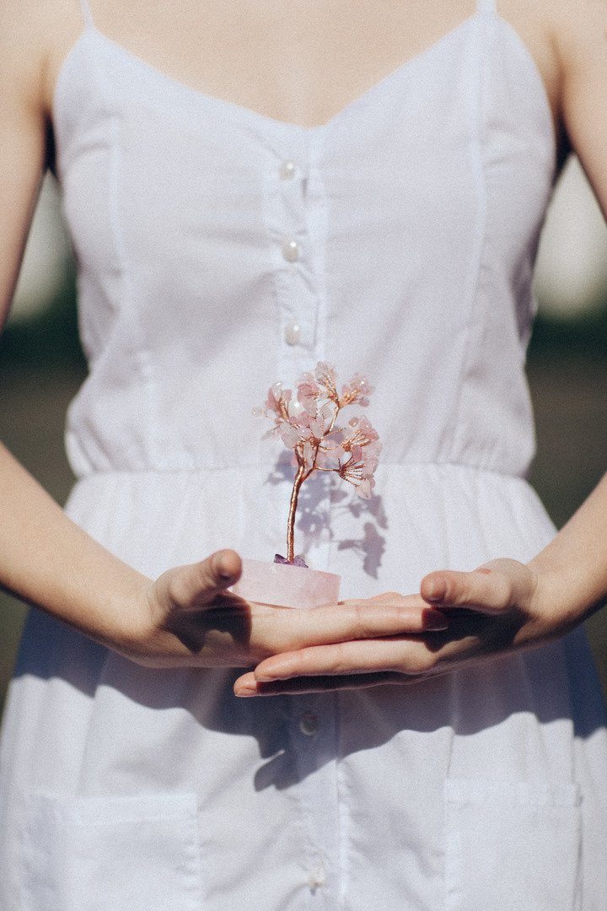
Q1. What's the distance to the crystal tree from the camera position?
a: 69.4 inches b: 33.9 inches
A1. b

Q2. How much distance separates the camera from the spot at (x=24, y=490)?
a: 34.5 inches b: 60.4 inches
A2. a

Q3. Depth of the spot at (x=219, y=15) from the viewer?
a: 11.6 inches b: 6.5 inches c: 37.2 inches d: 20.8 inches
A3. c

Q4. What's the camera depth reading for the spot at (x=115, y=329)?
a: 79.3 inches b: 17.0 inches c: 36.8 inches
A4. c

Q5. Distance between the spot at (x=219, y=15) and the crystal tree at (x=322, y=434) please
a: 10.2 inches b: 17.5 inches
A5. a

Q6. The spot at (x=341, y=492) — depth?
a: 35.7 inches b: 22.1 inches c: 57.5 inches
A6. a

